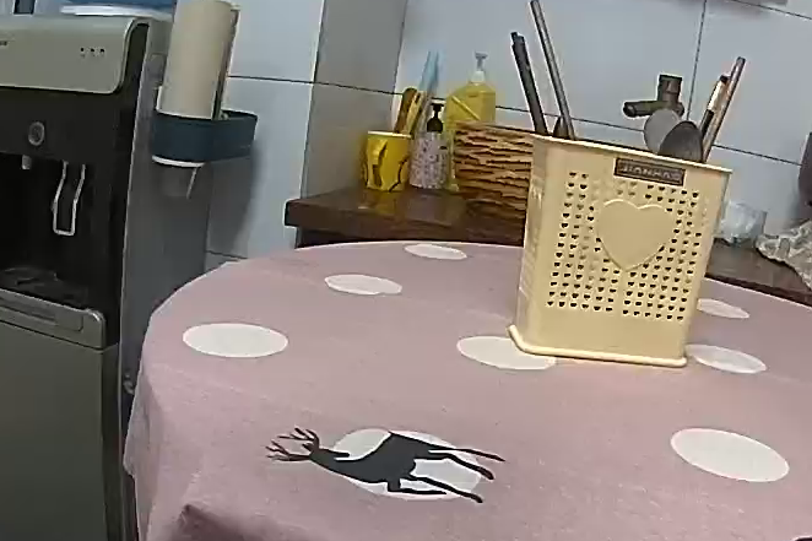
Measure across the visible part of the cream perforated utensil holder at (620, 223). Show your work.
Physical size ≈ 13.6 cm
Opposite edges: (524, 243), (706, 264)
Size in the image = √((706 − 524)² + (264 − 243)²) = 183 px
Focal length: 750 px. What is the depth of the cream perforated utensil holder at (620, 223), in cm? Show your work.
Depth = focal length × physical size ÷ size in the image = 750 × 13.6 ÷ 183 = 55.7 cm
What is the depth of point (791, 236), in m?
1.232
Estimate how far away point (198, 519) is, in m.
0.300
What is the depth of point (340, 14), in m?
1.131
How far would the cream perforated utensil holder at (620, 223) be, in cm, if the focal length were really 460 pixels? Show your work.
Depth = focal length × physical size ÷ size in the image = 460 × 13.6 ÷ 183 = 34.2 cm
